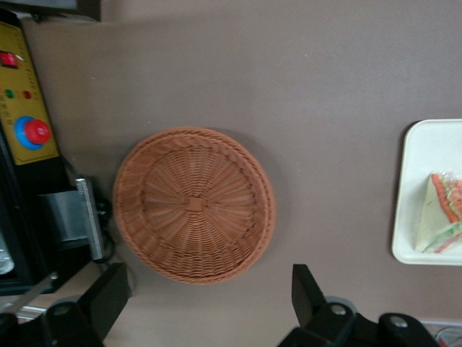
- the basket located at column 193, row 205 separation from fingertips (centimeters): 37.3
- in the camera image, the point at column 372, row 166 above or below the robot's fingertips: above
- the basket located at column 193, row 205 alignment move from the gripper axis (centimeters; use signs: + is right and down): [-6.0, 6.2]
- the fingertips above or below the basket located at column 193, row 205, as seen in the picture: below
